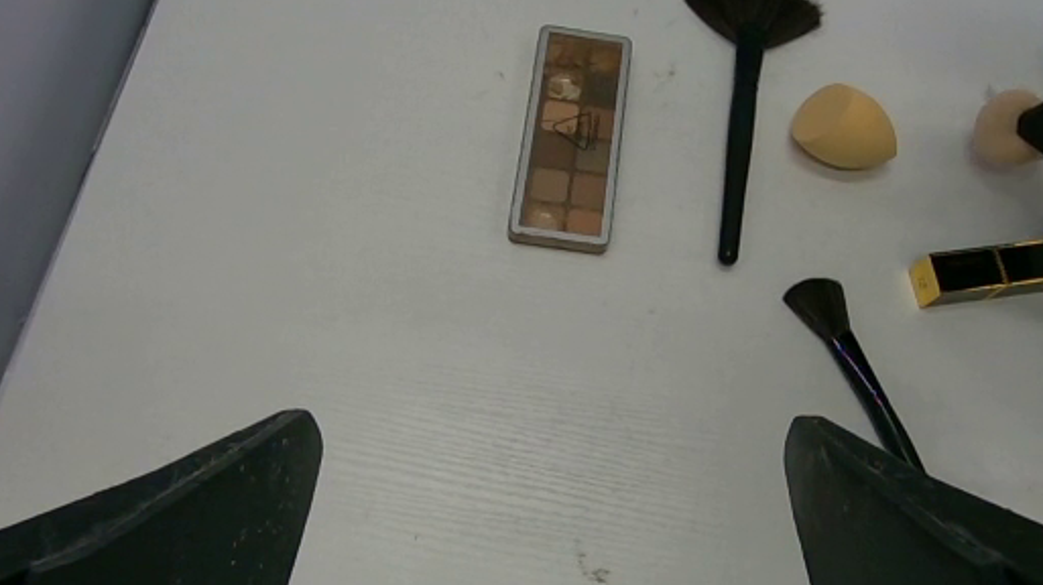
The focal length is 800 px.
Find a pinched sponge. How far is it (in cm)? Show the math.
Position in the image: (1001, 128)
Edges: (1004, 92), (1006, 168)
Size in the image = sqrt((1006 - 1004)^2 + (168 - 92)^2) = 76 px
Actual size: about 4.0 cm
Distance = focal length * actual size / size in the image = 800 * 4.0 / 76 = 42.1 cm
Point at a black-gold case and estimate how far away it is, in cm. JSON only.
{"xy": [989, 269], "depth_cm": 39.6}
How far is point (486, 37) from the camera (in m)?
0.44
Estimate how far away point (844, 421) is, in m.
0.39
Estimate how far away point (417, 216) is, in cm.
40.3
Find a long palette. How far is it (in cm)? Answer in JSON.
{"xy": [570, 137], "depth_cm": 41.9}
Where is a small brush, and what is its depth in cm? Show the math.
Position in the image: (848, 356)
Edges: (803, 280), (908, 433)
Size in the image = sqrt((908 - 803)^2 + (433 - 280)^2) = 186 px
Actual size: about 9.0 cm
Distance = focal length * actual size / size in the image = 800 * 9.0 / 186 = 38.7 cm
